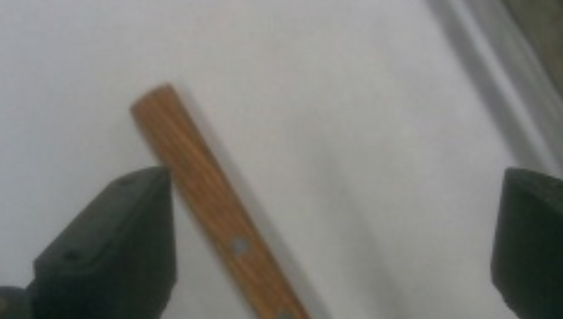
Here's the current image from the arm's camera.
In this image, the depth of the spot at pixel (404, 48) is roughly eighteen centimetres.
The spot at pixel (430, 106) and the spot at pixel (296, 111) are five centimetres apart.
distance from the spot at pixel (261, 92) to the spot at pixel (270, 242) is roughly five centimetres
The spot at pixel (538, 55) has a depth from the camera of seventeen centimetres.
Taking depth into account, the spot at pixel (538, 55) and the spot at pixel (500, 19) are two centimetres apart.
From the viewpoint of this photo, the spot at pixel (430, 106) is eighteen centimetres away.
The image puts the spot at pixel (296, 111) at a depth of eighteen centimetres.
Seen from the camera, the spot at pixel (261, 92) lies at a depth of eighteen centimetres.
